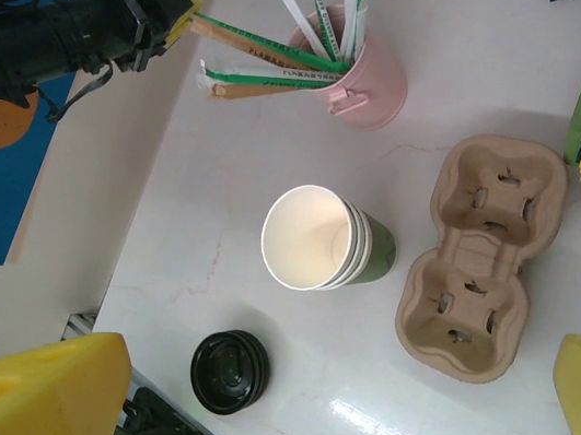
[request] The pulp cup carrier doesn't move. Which way, right or left, does the green-wrapped straw need to travel in the image to reach it?
[reply] Right.
[request] Tell me whether the green-wrapped straw needs to go down or up in the image to reach the pulp cup carrier.
[reply] Down.
[request] Picture-wise, does getting the pink straw cup to the pulp cup carrier require moving it down or up?
[reply] Down.
[request] To open up space between the gripper and the pink straw cup, which way should the gripper move sideways?
[reply] Left.
[request] Would 20 centimetres of travel straight ahead put the fingertips short of the green-wrapped straw? (yes/no)
[reply] Yes.
